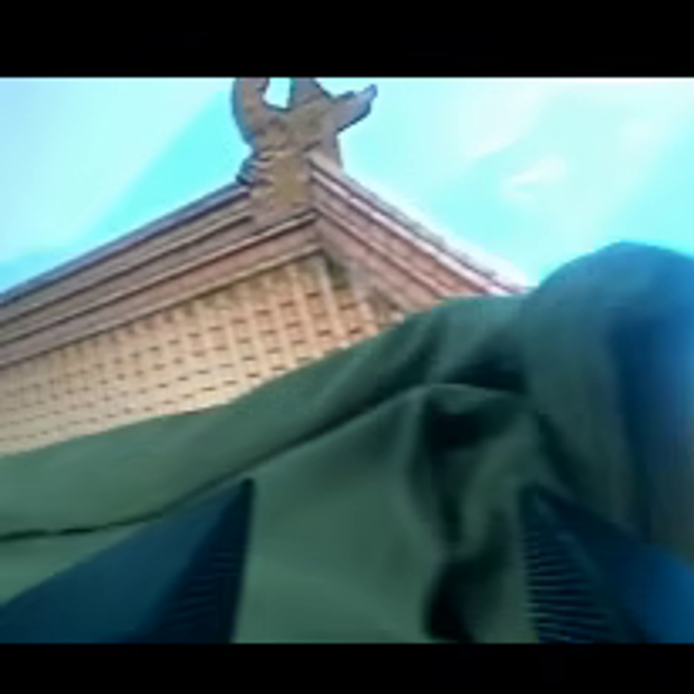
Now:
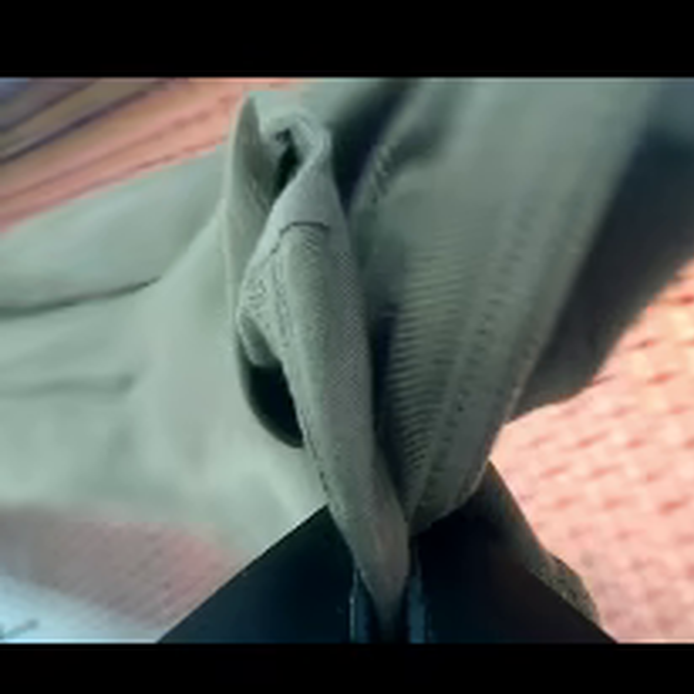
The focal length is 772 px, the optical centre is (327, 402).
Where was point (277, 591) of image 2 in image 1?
on the gripper
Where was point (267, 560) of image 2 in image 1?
on the gripper
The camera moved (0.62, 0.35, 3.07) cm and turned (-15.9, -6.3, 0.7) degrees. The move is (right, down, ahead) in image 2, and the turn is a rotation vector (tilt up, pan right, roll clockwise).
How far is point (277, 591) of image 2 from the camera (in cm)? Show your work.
In image 1: it moves with the camera, so can't triangulate
Depth by eye ≈ 11.2 cm
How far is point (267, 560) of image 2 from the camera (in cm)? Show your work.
In image 1: it moves with the camera, so can't triangulate
Depth by eye ≈ 11.8 cm
